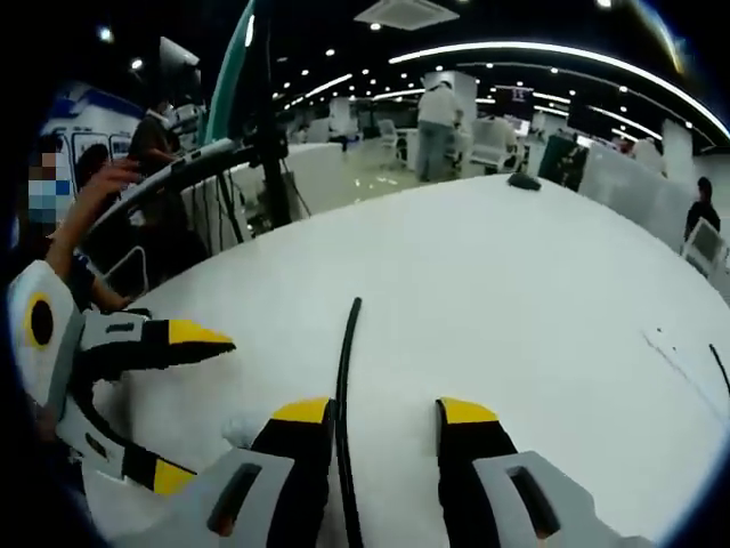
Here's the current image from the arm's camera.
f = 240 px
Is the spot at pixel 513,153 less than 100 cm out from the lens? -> Nope.
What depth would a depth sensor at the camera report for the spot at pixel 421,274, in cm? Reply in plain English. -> Close to 22.1 cm.
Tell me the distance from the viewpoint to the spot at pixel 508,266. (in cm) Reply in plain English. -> Looks like 22.5 cm.
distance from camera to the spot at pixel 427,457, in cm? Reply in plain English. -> Its depth is about 9.8 cm.
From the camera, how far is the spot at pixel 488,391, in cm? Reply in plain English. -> 12.4 cm or so.
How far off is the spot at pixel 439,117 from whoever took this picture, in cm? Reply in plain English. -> It's roughly 272.5 cm from the lens.
